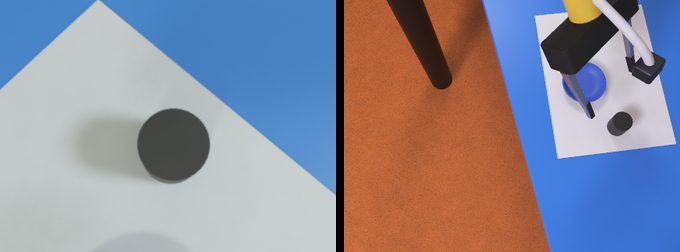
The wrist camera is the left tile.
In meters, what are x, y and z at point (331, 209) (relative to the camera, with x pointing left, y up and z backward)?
(-0.103, -0.053, -0.210)

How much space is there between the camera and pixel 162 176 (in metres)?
0.17

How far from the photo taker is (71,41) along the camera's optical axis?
0.23m

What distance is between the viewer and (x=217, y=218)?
0.21m

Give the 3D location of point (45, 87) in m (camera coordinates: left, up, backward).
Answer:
(0.081, 0.025, -0.223)

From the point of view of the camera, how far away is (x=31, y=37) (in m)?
0.23

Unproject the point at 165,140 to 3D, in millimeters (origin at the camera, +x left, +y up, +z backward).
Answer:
(1, -7, -174)

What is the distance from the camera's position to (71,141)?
21.6 centimetres

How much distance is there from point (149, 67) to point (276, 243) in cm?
13.9

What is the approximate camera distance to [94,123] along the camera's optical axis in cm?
21.8

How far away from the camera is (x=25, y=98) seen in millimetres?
221

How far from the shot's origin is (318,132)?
22.1 centimetres

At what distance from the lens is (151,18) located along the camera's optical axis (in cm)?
23.6
